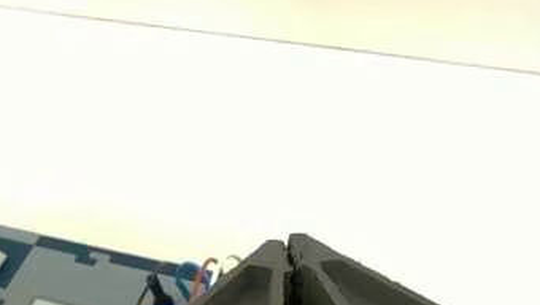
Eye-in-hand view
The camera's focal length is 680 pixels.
Could you estimate how far the surface at [180, 110] is from the camera in inches?
Answer: 27.1
How far does the camera sit from the surface at [51, 119] in inches?
Answer: 27.8
Does the surface at [272, 213] appear deeper in the image than the surface at [294, 62]?
Answer: No.
Taking the surface at [40, 278] as the closer one, how much farther is the surface at [169, 229] in inches?
Answer: 4.9
What distance separates the surface at [340, 91] from the camera in inches?
Answer: 26.6
